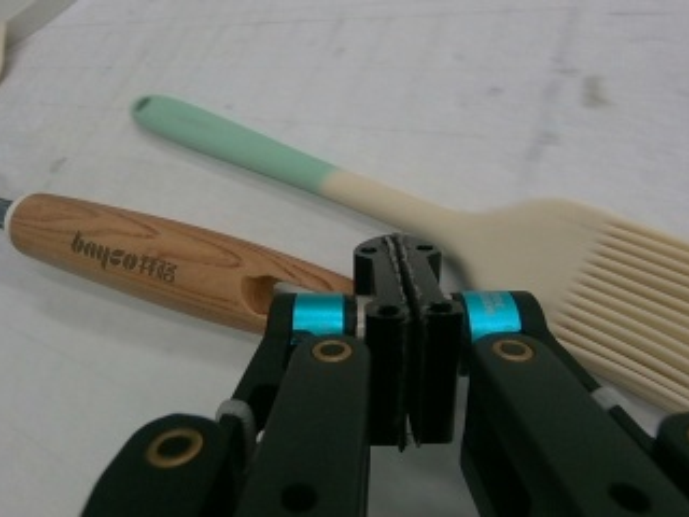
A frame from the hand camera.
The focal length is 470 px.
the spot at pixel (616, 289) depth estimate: 9.0 cm.
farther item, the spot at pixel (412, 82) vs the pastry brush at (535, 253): The spot at pixel (412, 82).
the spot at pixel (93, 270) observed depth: 13.1 cm.
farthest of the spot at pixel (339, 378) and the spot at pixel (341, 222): The spot at pixel (341, 222).
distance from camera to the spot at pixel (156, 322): 13.7 cm.
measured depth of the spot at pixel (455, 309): 7.3 cm.
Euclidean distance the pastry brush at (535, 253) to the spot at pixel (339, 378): 5.9 cm.
